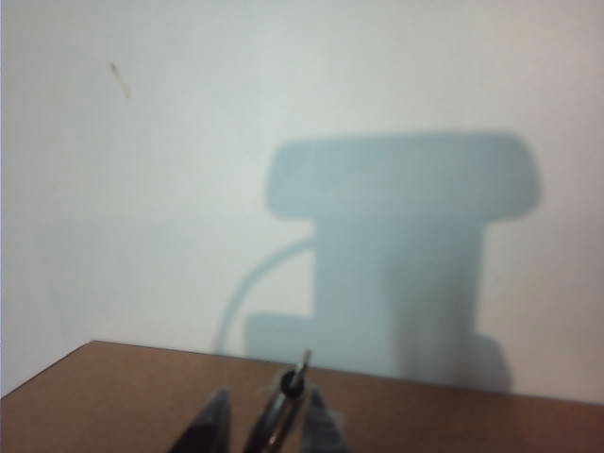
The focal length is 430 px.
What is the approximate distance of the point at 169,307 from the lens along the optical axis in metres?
0.19

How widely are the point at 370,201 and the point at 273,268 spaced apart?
4.7cm

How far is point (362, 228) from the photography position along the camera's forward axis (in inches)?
5.72

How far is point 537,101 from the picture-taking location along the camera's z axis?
11.6 cm

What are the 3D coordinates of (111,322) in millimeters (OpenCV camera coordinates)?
(-95, 45, 206)

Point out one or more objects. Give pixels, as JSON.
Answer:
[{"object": "charging cable", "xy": [281, 415]}]

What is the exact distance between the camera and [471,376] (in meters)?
0.15

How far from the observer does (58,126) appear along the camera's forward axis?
0.599 ft

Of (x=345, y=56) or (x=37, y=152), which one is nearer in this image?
(x=345, y=56)

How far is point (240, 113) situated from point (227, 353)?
0.330ft

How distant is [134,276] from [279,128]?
0.10m

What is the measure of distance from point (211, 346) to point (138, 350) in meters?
0.03

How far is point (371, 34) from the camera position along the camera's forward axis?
4.99 inches

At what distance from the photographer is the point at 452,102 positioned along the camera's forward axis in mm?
124

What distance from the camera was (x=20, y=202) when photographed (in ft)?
0.67

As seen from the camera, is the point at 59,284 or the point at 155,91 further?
the point at 59,284

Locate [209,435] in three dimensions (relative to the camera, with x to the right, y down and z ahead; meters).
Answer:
(-0.018, 0.038, 0.079)

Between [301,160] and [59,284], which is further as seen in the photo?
[59,284]
